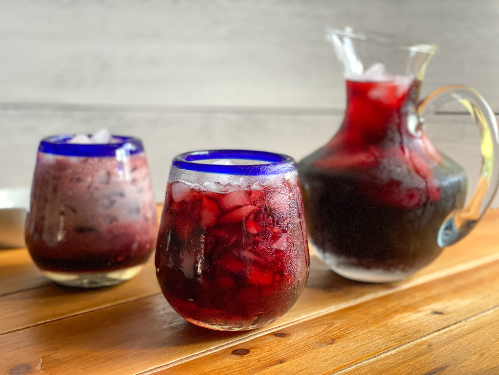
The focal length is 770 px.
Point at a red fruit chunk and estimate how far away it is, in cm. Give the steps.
Pixel: (238, 214)
Edges: (218, 222), (257, 207)
Apparent size = √((257 − 218)² + (222 − 207)²) = 42 px
True size ≈ 2.6 cm
Distance from the camera = focal length × true size / apparent size = 770 × 2.6 / 42 = 47.7 cm
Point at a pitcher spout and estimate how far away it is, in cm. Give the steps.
Pixel: (378, 54)
Edges: (328, 38), (427, 62)
Apparent size = √((427 − 328)² + (62 − 38)²) = 102 px
True size ≈ 7.7 cm
Distance from the camera = focal length × true size / apparent size = 770 × 7.7 / 102 = 58.1 cm
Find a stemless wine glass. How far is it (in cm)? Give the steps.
Pixel: (232, 238)
Edges: (229, 330), (235, 151)
Apparent size = √((235 − 229)² + (330 − 151)²) = 179 px
True size ≈ 11.1 cm
Distance from the camera = focal length × true size / apparent size = 770 × 11.1 / 179 = 47.7 cm
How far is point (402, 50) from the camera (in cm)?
56.7
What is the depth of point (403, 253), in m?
0.57
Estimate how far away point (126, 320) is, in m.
0.52
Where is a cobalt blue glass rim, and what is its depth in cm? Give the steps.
Pixel: (231, 154)
Edges: (173, 160), (295, 164)
Apparent size = √((295 − 173)² + (164 − 160)²) = 122 px
True size ≈ 7.8 cm
Distance from the camera = focal length × true size / apparent size = 770 × 7.8 / 122 = 49.2 cm
